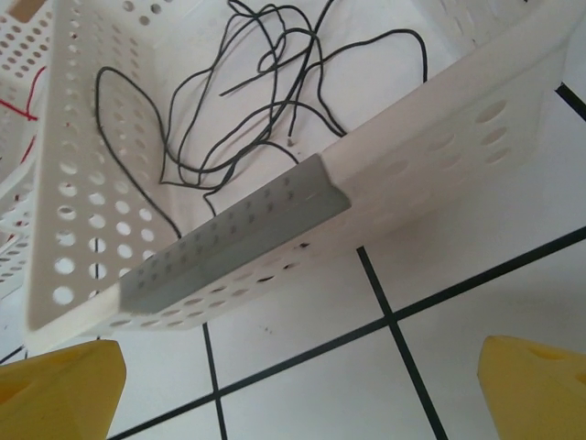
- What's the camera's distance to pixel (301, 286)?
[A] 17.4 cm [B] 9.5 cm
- [A]
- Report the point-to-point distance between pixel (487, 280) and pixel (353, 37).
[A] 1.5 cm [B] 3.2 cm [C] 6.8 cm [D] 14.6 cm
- [D]
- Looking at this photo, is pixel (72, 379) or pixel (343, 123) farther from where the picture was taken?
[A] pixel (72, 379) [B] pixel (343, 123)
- [B]
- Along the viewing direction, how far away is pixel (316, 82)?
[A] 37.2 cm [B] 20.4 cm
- [B]
